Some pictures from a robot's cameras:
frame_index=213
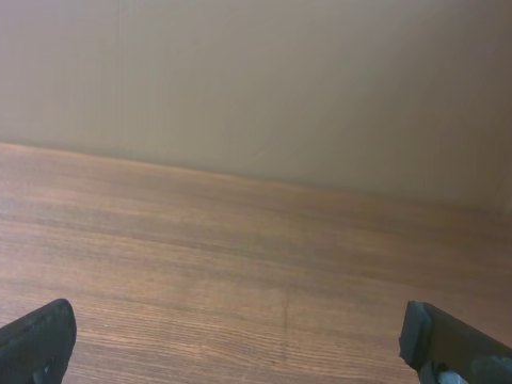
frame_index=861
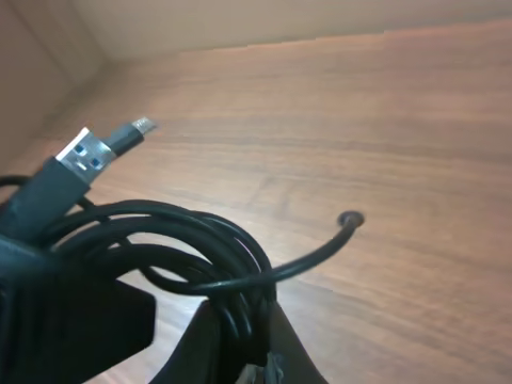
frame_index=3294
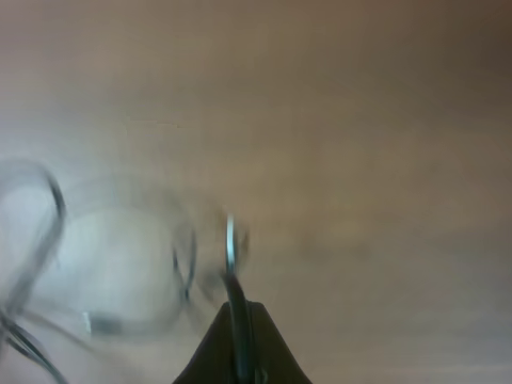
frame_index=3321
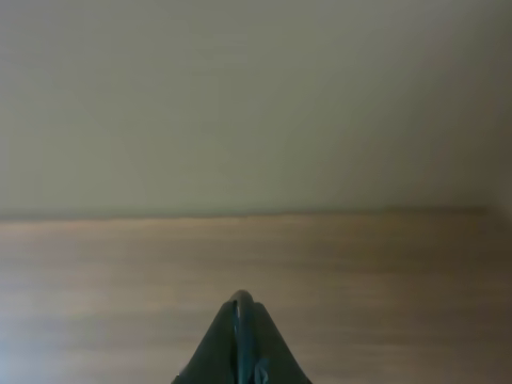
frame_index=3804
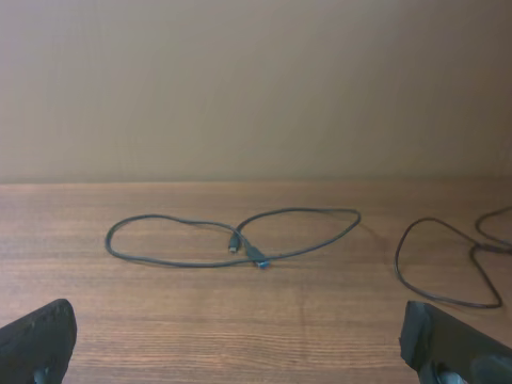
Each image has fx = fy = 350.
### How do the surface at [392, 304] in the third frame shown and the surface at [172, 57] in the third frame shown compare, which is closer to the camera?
The surface at [392, 304] in the third frame shown

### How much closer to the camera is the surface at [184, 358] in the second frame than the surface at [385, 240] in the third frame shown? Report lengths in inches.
10.4 in

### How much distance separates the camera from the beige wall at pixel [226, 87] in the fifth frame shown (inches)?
About 22.3 in

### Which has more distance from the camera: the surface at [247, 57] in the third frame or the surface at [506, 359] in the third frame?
The surface at [247, 57] in the third frame

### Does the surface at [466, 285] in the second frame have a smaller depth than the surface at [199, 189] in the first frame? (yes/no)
Yes

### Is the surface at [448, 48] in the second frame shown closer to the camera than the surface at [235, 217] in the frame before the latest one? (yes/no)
Yes

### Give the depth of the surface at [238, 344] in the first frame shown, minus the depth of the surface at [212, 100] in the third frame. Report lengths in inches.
-2.4 in

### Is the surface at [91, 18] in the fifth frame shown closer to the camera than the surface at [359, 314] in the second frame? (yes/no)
No

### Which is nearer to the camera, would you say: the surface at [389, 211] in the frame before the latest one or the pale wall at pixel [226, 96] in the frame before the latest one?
The pale wall at pixel [226, 96] in the frame before the latest one

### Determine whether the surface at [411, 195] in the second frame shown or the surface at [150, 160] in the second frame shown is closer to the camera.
The surface at [411, 195] in the second frame shown

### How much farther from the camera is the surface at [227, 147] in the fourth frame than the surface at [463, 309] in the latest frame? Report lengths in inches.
7.3 in

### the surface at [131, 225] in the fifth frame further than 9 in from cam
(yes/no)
Yes

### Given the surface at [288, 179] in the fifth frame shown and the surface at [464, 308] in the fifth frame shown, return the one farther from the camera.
The surface at [288, 179] in the fifth frame shown

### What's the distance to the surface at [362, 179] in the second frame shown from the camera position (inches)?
About 13.2 in

